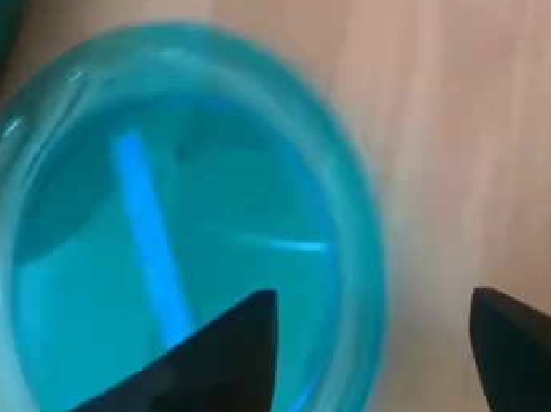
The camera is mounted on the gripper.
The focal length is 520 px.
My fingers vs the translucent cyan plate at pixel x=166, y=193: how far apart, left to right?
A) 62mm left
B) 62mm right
A
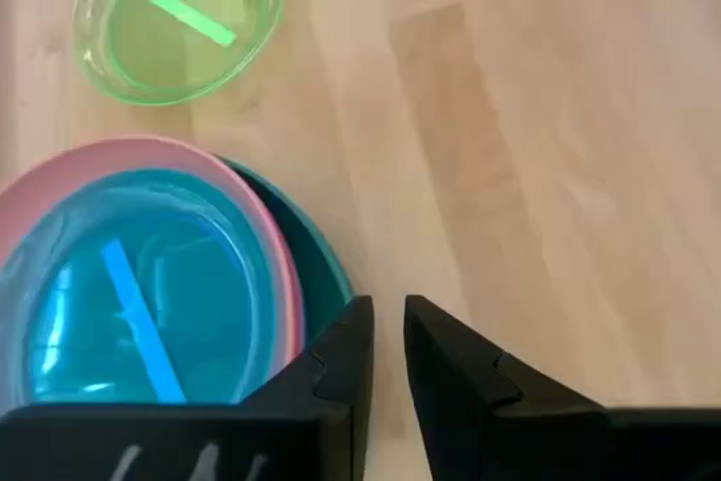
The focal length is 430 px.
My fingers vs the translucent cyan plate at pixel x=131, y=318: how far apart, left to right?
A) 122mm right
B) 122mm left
B
